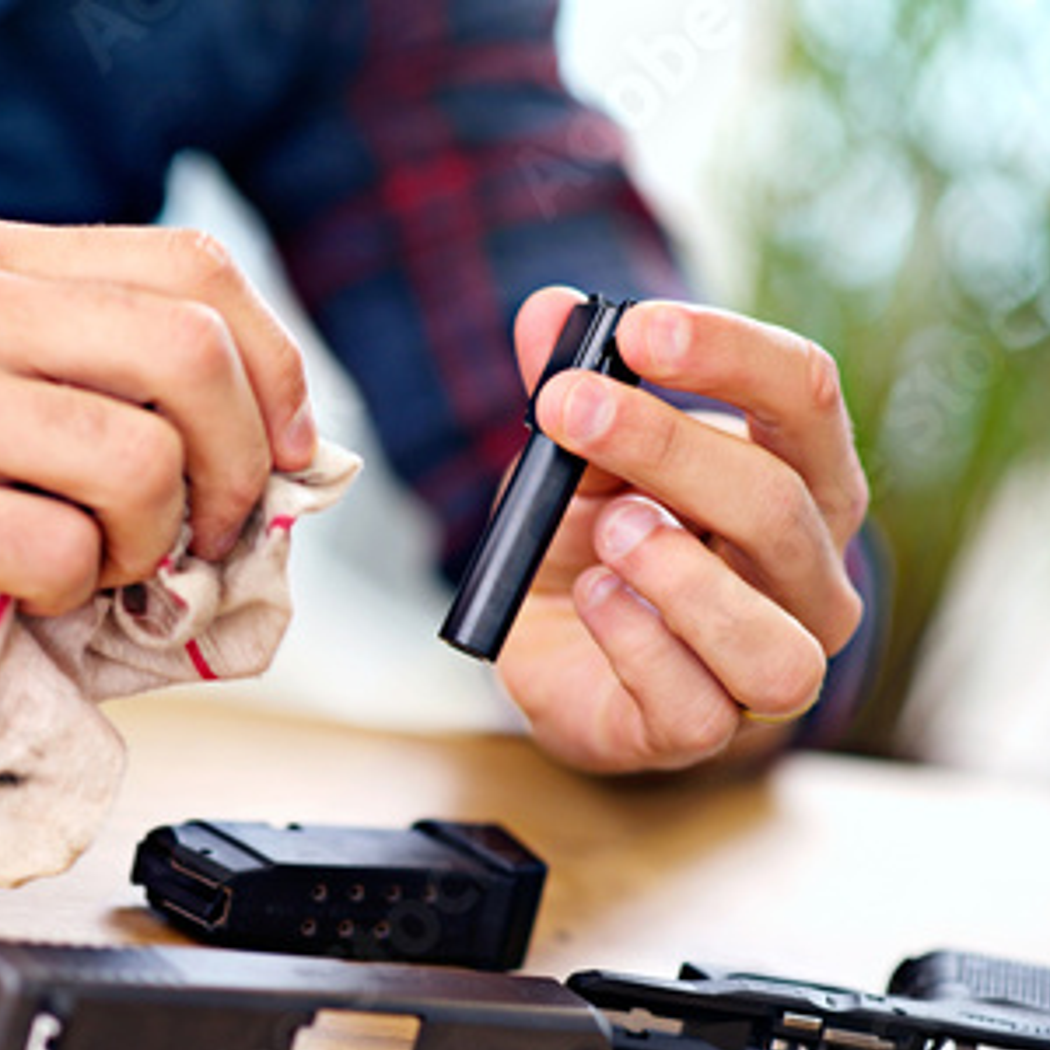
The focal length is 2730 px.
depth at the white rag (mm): 641
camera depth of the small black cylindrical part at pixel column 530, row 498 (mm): 712
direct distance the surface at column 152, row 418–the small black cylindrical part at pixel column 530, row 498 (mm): 130
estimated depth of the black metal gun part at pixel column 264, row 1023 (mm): 581
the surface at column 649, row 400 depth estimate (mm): 721
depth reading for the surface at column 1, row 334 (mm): 632
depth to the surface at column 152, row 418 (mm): 627
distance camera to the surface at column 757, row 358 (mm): 750
